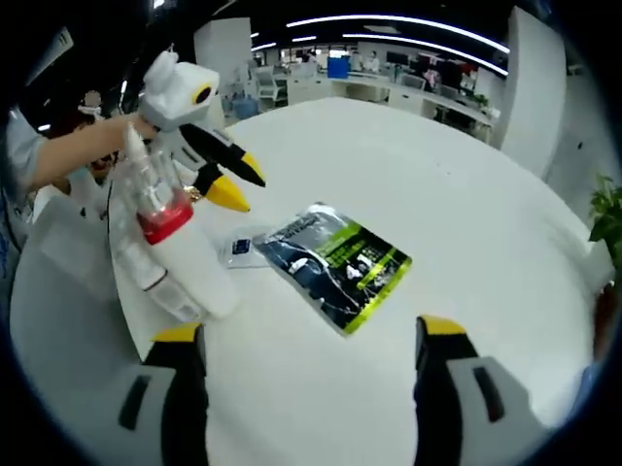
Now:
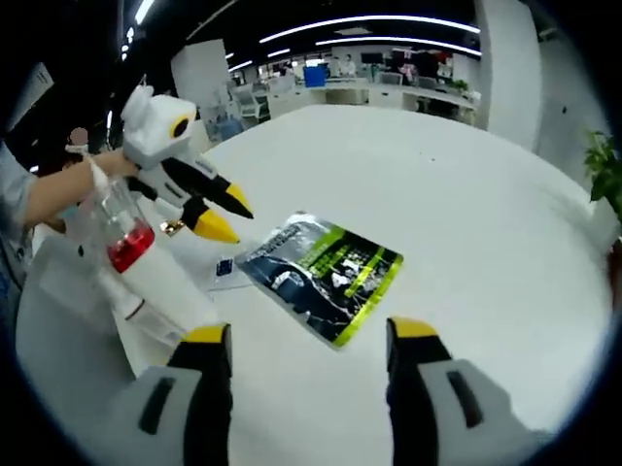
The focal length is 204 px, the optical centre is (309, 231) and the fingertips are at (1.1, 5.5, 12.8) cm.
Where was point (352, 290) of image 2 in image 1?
[363, 284]
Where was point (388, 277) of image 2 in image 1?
[396, 276]
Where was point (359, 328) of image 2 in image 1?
[367, 319]
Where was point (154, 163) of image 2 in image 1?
[172, 127]
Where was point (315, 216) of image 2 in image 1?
[334, 209]
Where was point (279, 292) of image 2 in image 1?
[296, 277]
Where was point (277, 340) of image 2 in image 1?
[290, 322]
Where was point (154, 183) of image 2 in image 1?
[171, 146]
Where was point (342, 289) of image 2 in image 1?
[355, 282]
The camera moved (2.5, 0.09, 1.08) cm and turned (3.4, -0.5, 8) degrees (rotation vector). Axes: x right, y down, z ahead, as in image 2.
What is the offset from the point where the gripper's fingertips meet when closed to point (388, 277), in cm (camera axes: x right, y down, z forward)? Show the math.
In image 1: (396, 276)
Lens distortion: too large to triangulate
Depth by eye ≈ 18.9 cm
Right of the camera ≈ 7.8 cm
Down from the camera ≈ 4.6 cm
Offset = (right, down, depth) - fingertips = (7.8, 4.6, 18.9) - (1.1, 5.5, 12.8) = (6.7, -0.9, 6.1) cm
Between the fingers? no
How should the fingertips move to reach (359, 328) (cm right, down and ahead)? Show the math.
In image 1: (367, 319)
Lens distortion: too large to triangulate
Depth by eye ≈ 15.8 cm
Right of the camera ≈ 4.3 cm
Down from the camera ≈ 8.4 cm
Offset = (right, down, depth) - fingertips = (4.3, 8.4, 15.8) - (1.1, 5.5, 12.8) = (3.2, 2.9, 3.0) cm
Between the fingers? no
